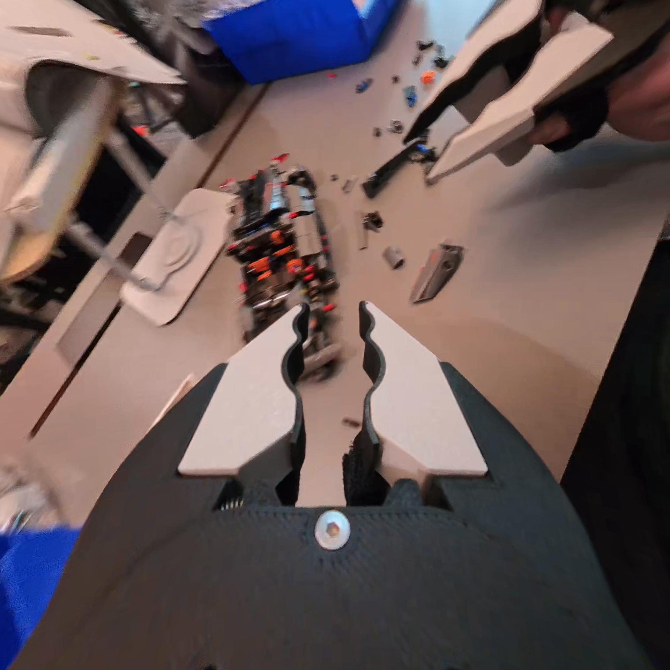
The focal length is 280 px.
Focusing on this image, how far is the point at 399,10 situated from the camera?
17.15 inches

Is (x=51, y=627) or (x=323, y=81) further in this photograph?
(x=323, y=81)

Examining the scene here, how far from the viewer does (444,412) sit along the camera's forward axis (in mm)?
76

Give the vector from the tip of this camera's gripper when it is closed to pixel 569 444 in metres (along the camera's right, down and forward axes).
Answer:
(0.156, 0.088, 0.036)

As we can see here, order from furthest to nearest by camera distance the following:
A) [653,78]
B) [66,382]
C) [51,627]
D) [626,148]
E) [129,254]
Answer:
[129,254] → [66,382] → [626,148] → [653,78] → [51,627]

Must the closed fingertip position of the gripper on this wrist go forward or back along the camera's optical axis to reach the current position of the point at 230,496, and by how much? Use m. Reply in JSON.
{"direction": "back", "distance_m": 0.090}

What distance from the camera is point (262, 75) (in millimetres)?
519

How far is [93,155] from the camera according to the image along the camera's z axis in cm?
30.5

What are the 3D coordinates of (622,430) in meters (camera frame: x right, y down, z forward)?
(0.189, 0.063, 0.185)

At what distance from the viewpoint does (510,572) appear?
4.4 centimetres

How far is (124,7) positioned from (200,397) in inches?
24.80

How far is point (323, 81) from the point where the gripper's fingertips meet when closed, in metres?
0.50

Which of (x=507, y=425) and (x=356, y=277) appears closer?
(x=507, y=425)

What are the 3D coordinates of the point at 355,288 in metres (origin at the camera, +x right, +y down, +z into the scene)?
(0.021, -0.049, 0.296)

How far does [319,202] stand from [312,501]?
1.101 feet

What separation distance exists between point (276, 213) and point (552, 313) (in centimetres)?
27.2

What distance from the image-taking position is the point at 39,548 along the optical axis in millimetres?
228

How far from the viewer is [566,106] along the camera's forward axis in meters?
0.17

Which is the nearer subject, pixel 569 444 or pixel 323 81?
pixel 569 444

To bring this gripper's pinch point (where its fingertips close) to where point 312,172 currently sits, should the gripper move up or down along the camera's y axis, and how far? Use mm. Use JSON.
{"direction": "up", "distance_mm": 208}

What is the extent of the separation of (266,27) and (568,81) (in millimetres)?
496

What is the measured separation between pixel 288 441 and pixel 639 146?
361 mm

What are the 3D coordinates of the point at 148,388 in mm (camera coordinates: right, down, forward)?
(-244, 70, 368)

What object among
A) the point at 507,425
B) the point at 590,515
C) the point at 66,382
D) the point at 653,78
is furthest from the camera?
the point at 66,382

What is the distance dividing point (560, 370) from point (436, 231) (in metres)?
0.16

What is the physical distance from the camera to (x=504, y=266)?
0.24 m

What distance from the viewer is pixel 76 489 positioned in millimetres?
355
